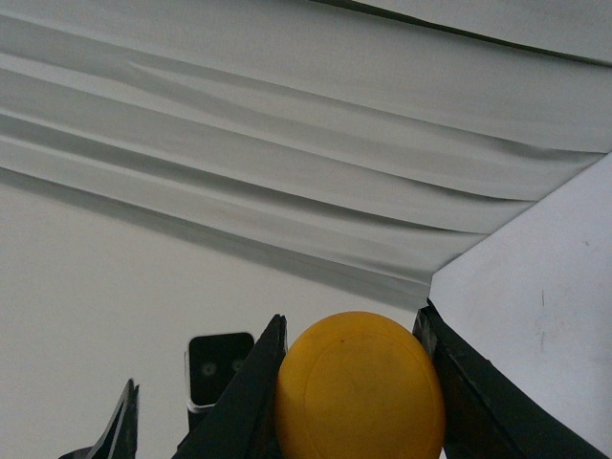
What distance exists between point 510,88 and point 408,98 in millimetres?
88

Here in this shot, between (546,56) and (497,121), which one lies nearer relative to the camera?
(546,56)

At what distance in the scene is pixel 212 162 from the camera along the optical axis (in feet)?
1.816

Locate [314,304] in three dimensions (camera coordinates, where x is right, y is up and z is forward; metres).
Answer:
(0.016, -0.152, 0.826)

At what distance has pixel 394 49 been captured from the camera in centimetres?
32.2

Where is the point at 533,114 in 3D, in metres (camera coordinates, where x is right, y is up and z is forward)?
(0.215, 0.114, 0.359)

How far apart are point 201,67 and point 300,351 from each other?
0.372 m

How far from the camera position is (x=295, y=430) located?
73mm

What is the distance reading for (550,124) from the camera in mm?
368

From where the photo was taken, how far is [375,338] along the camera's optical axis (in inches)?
3.22

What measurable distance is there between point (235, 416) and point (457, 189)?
19.65 inches

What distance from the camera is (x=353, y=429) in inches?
2.90

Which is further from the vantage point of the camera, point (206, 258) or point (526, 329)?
point (206, 258)

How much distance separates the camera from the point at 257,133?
468 mm

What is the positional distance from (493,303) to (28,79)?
69.5 cm

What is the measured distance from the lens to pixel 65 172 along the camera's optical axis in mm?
703

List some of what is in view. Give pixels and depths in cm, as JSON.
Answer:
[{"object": "round yellow cap", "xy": [359, 386], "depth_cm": 7.7}]

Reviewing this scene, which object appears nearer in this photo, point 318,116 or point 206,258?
point 318,116
